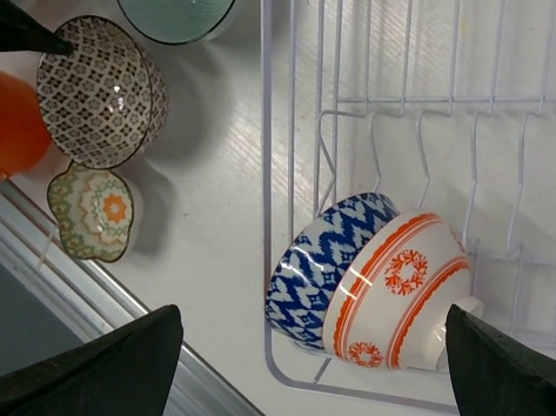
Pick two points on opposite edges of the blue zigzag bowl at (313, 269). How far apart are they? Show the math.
True size ~ 9.8 cm
Edge pixels: (286, 334), (360, 194)
Size in pixels = sqrt((360 - 286)**2 + (334 - 194)**2) = 158 px
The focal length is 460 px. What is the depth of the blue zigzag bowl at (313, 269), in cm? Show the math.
Distance = focal length * true size / size in pixels = 460 * 9.8 / 158 = 28.5 cm
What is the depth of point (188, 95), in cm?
40.5
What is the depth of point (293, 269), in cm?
26.7
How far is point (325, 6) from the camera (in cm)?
35.3
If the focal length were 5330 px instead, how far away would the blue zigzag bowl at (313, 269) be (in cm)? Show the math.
Distance = focal length * true size / size in pixels = 5330 * 9.8 / 158 = 330.6 cm
